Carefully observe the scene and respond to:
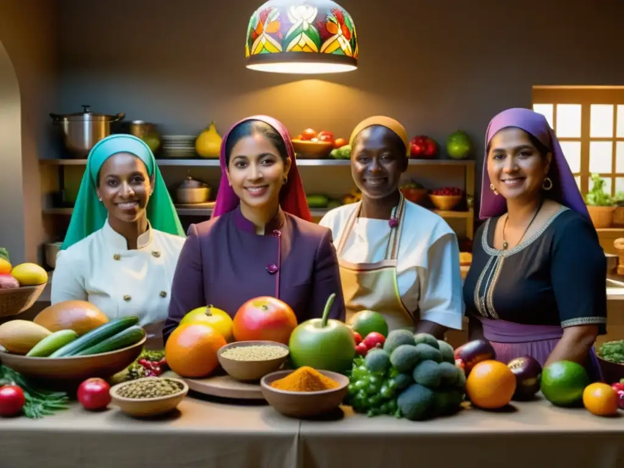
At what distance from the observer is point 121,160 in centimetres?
254

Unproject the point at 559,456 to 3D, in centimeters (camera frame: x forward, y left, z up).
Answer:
(163, -54, -48)

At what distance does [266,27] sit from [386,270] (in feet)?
3.04

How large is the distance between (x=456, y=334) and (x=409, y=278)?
4.01ft

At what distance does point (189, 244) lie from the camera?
2.31 m

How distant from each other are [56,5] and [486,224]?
4.50 m

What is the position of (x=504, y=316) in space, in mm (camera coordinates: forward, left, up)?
(2418, -615, -264)

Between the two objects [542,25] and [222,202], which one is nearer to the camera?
[222,202]

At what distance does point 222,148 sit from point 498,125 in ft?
2.88

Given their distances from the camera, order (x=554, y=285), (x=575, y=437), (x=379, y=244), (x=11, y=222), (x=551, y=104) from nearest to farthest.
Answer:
(x=575, y=437) → (x=554, y=285) → (x=379, y=244) → (x=11, y=222) → (x=551, y=104)

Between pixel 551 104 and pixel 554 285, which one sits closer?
pixel 554 285

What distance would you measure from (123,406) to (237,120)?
449 centimetres

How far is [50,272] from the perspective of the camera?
5578mm

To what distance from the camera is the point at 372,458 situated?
5.30 feet

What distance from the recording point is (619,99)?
6.74 metres

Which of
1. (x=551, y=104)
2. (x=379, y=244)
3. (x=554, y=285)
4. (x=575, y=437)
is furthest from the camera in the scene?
(x=551, y=104)

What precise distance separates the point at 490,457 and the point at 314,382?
41 cm

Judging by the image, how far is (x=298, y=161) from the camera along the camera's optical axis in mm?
5441

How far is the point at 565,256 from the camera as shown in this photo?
7.43ft

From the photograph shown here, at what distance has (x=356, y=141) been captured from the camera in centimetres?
277

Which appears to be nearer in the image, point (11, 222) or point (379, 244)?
point (379, 244)

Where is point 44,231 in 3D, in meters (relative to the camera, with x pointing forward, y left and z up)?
(5.69, 2.02, 0.02)

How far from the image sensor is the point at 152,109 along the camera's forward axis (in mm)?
5980
